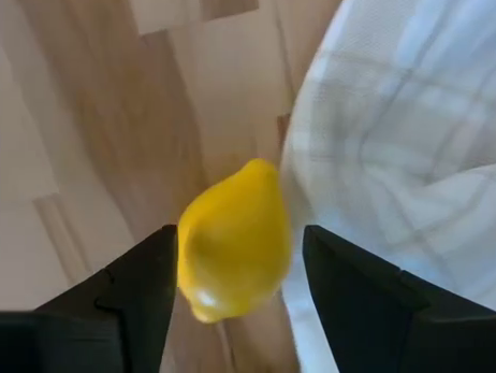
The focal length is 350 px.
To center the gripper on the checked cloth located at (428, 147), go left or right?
right
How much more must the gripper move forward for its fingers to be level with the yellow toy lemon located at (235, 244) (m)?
around 0.007 m
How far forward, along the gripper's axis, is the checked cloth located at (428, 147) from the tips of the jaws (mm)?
around 35 mm
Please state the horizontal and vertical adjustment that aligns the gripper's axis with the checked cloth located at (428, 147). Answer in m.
right 0.073 m, then up 0.022 m
